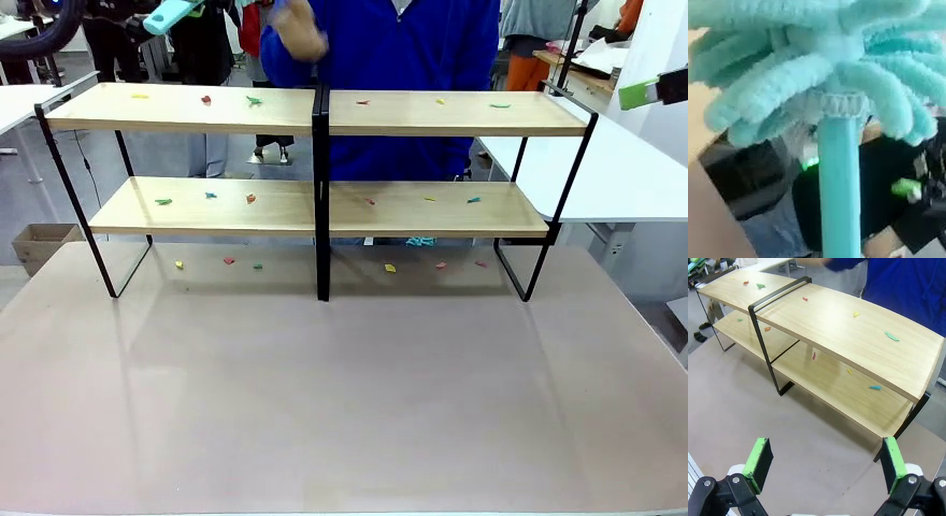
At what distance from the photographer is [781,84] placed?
10.1 centimetres

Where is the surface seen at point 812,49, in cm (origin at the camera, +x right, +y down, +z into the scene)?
(-0.1, -1.8, 10.6)

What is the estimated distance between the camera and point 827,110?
109mm

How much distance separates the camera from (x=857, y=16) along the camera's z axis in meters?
0.10

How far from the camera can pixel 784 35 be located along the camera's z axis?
10.9cm

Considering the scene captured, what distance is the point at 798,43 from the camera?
0.11 metres

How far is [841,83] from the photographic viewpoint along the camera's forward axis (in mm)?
108

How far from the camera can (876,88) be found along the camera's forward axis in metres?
0.10

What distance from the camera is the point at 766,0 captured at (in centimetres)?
10.2

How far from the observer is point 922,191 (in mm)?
633
